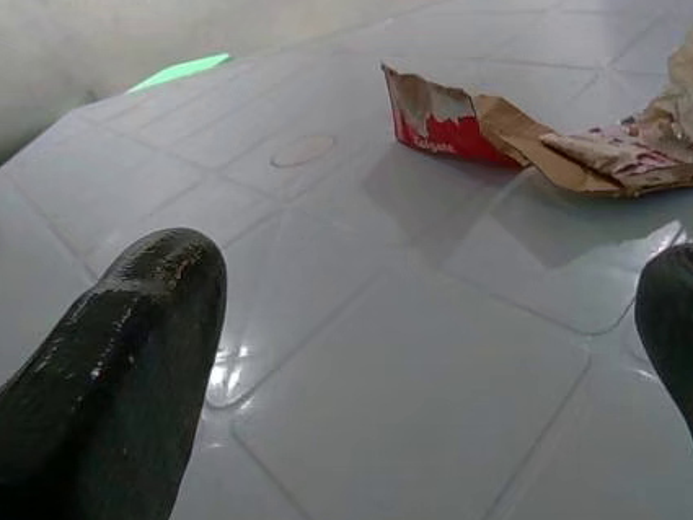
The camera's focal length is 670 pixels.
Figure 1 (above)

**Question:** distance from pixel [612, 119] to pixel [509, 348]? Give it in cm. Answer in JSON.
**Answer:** {"value_cm": 19.3}

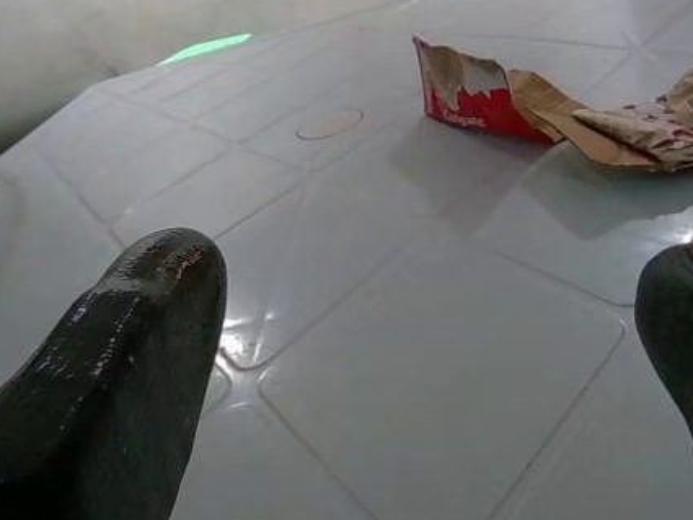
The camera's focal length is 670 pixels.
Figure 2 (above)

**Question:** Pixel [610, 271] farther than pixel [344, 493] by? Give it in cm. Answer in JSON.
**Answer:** {"value_cm": 4.5}

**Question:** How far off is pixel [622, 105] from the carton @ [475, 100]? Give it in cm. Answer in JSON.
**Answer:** {"value_cm": 8.2}

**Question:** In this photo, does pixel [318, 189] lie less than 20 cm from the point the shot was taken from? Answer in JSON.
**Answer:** {"value": false}

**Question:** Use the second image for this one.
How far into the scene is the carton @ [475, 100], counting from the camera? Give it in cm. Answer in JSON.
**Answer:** {"value_cm": 36.2}

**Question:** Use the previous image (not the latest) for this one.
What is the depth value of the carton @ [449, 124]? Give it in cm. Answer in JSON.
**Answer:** {"value_cm": 36.4}

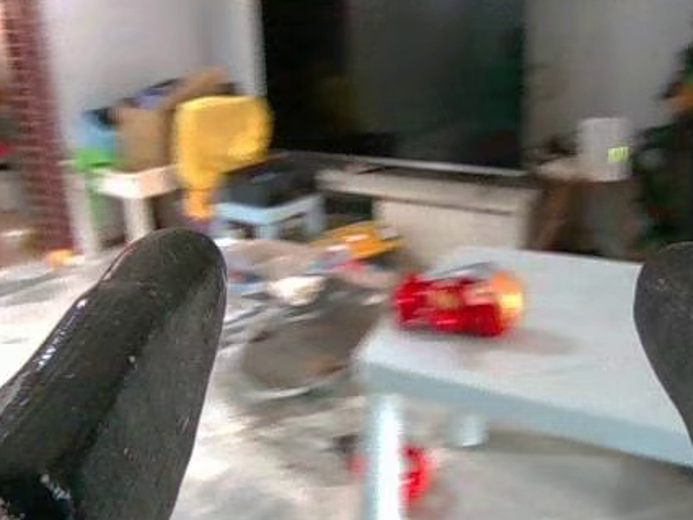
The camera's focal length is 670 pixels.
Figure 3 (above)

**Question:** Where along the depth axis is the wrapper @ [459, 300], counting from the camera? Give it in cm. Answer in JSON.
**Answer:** {"value_cm": 99.5}

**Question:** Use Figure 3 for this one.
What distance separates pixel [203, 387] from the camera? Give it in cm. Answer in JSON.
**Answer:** {"value_cm": 9.5}

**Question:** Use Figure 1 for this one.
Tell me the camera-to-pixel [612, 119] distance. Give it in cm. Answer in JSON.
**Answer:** {"value_cm": 36.2}

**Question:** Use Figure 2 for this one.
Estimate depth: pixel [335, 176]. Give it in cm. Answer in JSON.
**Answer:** {"value_cm": 39.0}

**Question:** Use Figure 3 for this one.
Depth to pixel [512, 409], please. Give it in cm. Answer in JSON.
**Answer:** {"value_cm": 89.0}

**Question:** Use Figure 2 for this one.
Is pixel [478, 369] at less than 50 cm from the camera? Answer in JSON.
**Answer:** {"value": true}

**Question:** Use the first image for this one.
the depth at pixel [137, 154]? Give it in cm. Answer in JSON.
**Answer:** {"value_cm": 61.3}

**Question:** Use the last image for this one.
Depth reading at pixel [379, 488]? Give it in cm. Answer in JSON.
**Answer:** {"value_cm": 106.0}

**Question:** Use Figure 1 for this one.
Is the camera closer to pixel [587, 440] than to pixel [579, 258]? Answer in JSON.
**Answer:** {"value": true}

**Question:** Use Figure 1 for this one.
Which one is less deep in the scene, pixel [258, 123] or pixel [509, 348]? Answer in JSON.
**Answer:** {"value": "pixel [509, 348]"}

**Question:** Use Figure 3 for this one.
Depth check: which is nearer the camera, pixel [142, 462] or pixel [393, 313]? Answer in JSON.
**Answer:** {"value": "pixel [142, 462]"}

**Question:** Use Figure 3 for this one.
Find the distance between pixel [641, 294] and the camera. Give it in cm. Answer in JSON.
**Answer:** {"value_cm": 10.2}

